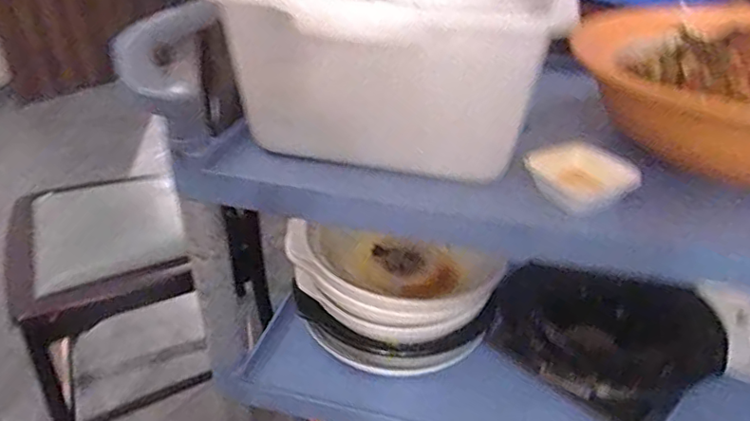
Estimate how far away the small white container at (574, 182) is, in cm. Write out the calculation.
Edge pixels: (528, 171), (641, 171)
Actual size ≈ 11.9 cm
Size in pixels = 641 - 528 = 113 px
Focal length ≈ 570 px
Depth = focal length · actual size / size in pixels = 570 · 11.9 / 113 = 60.0 cm
